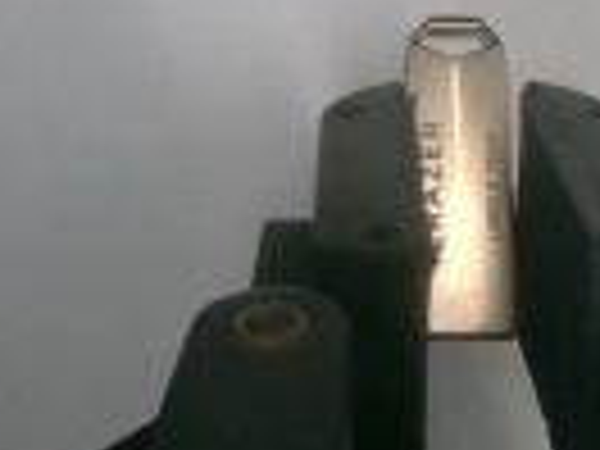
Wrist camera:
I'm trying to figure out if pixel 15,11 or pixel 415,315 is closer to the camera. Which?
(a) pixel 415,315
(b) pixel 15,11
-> (a) pixel 415,315
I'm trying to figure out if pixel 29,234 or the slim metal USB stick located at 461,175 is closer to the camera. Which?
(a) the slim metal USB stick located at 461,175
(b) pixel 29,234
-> (a) the slim metal USB stick located at 461,175
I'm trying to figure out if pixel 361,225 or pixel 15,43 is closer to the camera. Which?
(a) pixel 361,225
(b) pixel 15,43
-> (a) pixel 361,225
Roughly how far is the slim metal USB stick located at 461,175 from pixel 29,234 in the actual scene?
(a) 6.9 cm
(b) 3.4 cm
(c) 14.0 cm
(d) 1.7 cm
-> (a) 6.9 cm
